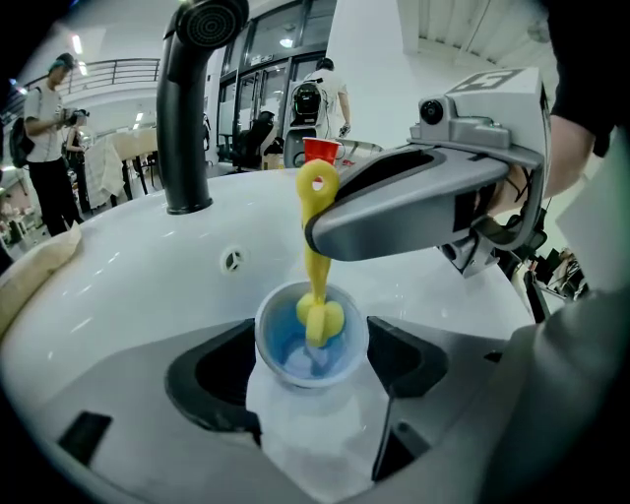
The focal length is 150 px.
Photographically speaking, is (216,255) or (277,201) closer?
(216,255)

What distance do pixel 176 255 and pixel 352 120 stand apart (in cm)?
260.5

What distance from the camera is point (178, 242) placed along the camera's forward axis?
86 millimetres

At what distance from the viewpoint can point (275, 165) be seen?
6.162ft

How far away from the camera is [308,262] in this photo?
0.267 feet

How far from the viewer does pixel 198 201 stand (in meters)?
0.115

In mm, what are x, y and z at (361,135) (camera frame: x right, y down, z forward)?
(706, -1662, 1797)

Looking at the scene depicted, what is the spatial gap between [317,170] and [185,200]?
0.123 metres

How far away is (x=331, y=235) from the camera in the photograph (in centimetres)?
6.3

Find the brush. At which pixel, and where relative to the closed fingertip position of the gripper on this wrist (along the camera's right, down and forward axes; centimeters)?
(315, 274), offset (-0.7, -3.9, -2.6)

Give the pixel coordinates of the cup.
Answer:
(295, 354)

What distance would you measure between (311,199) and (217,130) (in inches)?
221.93

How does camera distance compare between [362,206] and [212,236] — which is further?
[212,236]

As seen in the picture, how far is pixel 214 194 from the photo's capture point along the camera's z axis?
0.477 feet

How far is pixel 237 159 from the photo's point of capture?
6.493ft

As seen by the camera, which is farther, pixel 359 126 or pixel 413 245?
pixel 359 126

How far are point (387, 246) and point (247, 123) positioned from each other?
446.7 centimetres

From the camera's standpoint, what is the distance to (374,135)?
1723mm

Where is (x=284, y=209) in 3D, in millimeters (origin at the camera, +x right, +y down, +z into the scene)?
(-32, -46, 166)
